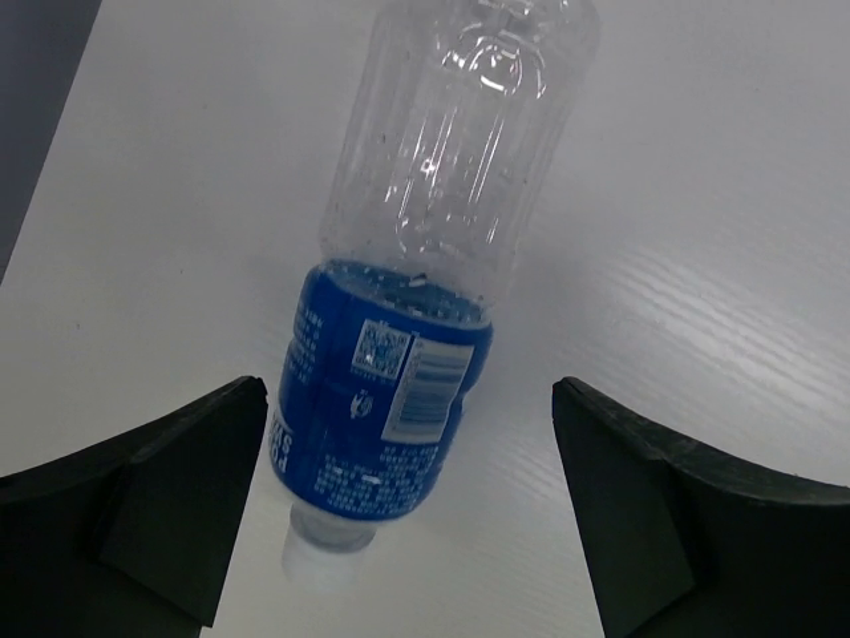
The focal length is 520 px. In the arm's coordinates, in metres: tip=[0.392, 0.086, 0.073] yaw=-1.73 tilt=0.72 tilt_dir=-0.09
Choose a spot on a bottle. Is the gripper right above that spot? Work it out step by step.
Bottle: pixel (470, 83)
Going straight down, the gripper lands at: (408, 383)
Error right in the image ≈ 0.018 m
Error up in the image ≈ 0.094 m
Image right, in the arm's axes = (cos(yaw), sin(yaw)) = (cos(-1.73), sin(-1.73)) = (-0.159, -0.987)
Image up, in the arm's axes = (-sin(yaw), cos(yaw)) = (0.987, -0.159)
Move = error right × image right + error up × image up = 0.018 × (-0.159, -0.987) + 0.094 × (0.987, -0.159) = (0.090, -0.033) m
Target = tip + move = (0.392, 0.086) + (0.090, -0.033) = (0.482, 0.053) m
Distance to move = √(0.090² + (-0.033)²) = 0.096 m
Lined up (within 0.02 m)? 0.096 ≥ 0.02, so no
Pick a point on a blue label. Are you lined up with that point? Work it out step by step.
Blue label: pixel (388, 348)
Going straight down, the gripper lands at: (408, 383)
Error right in the image ≈ -0.005 m
Error up in the image ≈ 0.010 m
Image right, in the arm's axes = (cos(yaw), sin(yaw)) = (cos(-1.73), sin(-1.73)) = (-0.159, -0.987)
Image up, in the arm's axes = (-sin(yaw), cos(yaw)) = (0.987, -0.159)
Move = error right × image right + error up × image up = -0.005 × (-0.159, -0.987) + 0.010 × (0.987, -0.159) = (0.011, 0.003) m
Target = tip + move = (0.392, 0.086) + (0.011, 0.003) = (0.403, 0.089) m
Distance to move = √(0.011² + 0.003²) = 0.011 m
Lined up (within 0.02 m)? 0.011 < 0.02, so yes
